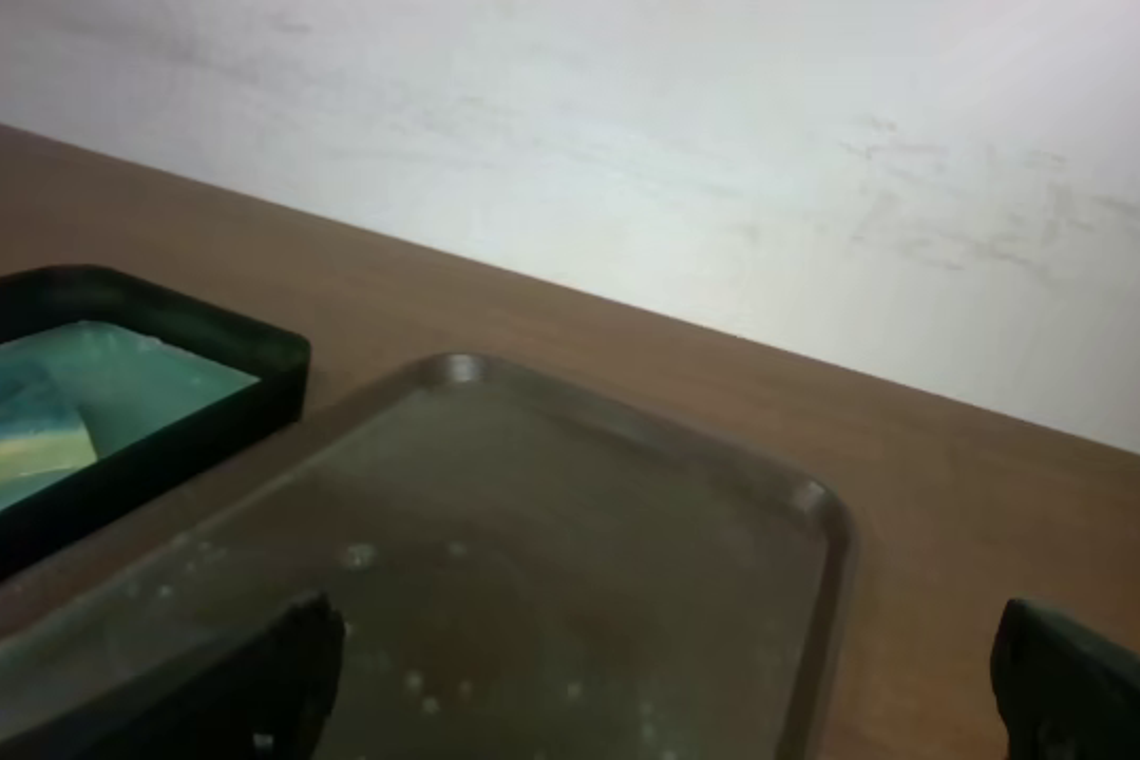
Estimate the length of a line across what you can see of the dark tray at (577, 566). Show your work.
Actual size ≈ 36.2 cm
Edges: (66, 552), (850, 561)
Size in pixels = √((850 - 66)² + (561 - 552)²) = 784 px
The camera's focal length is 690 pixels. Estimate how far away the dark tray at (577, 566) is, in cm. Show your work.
Distance from the camera = focal length · actual size / size in pixels = 690 · 36.2 / 784 = 31.9 cm
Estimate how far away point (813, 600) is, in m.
0.352
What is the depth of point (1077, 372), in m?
0.572
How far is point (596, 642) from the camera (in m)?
0.302
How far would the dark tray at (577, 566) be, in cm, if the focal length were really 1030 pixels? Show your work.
Distance from the camera = focal length · actual size / size in pixels = 1030 · 36.2 / 784 = 47.6 cm
